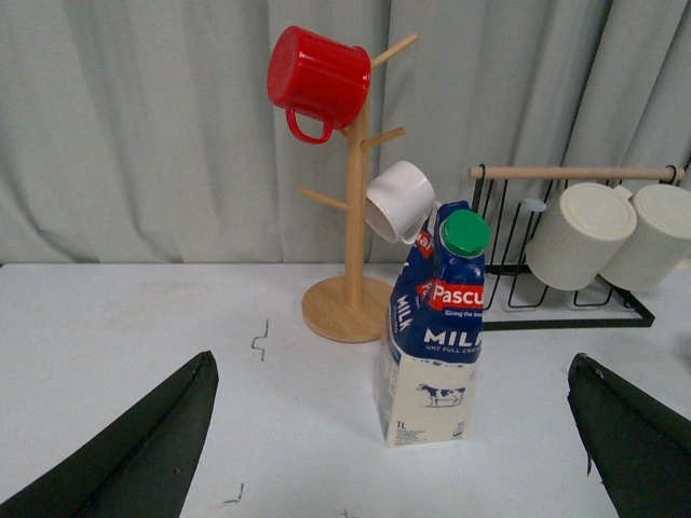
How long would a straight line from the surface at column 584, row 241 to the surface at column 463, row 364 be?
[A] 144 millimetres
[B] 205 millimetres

B

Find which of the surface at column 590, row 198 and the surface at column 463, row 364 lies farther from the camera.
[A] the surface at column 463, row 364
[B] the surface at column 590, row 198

B

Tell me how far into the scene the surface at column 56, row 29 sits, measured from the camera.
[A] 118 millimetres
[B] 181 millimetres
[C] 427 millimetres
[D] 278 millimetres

C

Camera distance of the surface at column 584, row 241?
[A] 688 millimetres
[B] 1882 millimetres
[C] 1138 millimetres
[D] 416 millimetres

D

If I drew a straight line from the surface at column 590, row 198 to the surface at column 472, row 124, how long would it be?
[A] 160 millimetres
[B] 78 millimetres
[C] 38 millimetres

A

